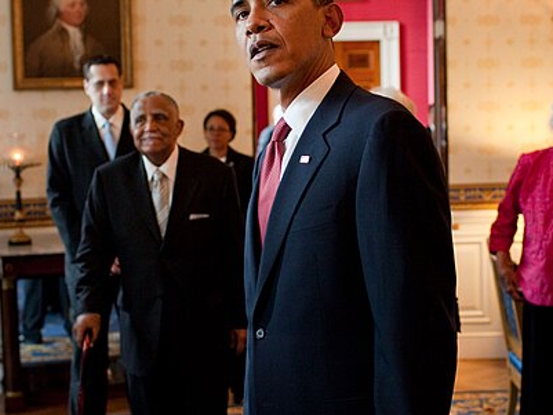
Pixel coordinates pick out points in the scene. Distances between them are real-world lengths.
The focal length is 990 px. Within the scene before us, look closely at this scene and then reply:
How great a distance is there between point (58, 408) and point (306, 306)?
4318 mm

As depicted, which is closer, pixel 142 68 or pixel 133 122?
pixel 133 122

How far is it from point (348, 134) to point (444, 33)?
5.07 metres

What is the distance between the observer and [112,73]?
4.93 m

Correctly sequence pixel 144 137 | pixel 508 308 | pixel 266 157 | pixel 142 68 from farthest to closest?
pixel 142 68 > pixel 508 308 > pixel 144 137 > pixel 266 157

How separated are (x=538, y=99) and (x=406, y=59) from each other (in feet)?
8.31

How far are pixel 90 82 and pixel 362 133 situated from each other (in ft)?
11.3

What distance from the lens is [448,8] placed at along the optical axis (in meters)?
6.57

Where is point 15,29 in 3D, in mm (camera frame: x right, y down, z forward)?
(-1591, -1088, 6124)

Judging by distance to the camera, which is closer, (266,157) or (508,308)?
(266,157)

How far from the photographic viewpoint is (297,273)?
1745mm

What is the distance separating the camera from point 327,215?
171cm

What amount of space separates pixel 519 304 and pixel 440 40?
103 inches

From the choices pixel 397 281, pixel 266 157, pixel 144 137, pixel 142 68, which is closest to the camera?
pixel 397 281

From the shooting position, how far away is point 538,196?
4.10 metres

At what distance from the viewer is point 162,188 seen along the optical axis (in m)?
3.73

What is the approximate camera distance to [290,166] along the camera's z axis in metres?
1.80

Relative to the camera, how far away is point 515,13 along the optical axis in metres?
6.60

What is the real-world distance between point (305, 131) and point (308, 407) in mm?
494

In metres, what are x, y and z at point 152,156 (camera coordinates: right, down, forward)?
(-0.46, -0.19, 3.71)

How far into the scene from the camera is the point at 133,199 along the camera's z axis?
3.71 metres

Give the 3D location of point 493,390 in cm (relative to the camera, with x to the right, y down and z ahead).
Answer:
(129, 109, 588)

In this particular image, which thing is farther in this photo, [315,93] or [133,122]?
[133,122]
